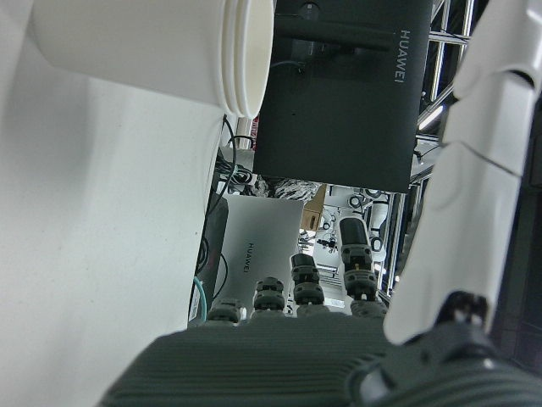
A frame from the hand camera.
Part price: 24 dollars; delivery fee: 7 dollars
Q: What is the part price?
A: 24 dollars
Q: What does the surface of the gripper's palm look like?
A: It is dark and covered in fine parallel ridges.
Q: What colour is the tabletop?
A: White
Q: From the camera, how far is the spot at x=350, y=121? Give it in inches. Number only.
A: 30.6
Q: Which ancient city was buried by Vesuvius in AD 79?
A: Pompeii was buried by the eruption of Vesuvius in AD 79.
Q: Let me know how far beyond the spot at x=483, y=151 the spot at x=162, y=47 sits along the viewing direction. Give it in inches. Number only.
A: 4.6
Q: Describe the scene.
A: A robotic hand with a dark ridged palm and jointed fingers reaches beside a white table, seen with the view turned sideways. A pale cup-like container is on the table, and screens seen from behind stand nearby. Cables, metal framing and other equipment fill the background.
